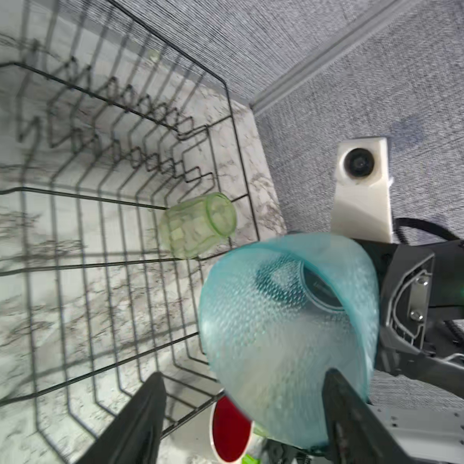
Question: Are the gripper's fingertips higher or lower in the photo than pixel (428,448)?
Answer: Higher.

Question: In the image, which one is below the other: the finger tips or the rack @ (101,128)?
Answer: The finger tips.

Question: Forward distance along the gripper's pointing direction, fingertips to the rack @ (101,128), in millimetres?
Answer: 350mm.

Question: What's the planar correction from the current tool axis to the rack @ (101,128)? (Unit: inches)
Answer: Left by 8.0in; up by 2.1in.

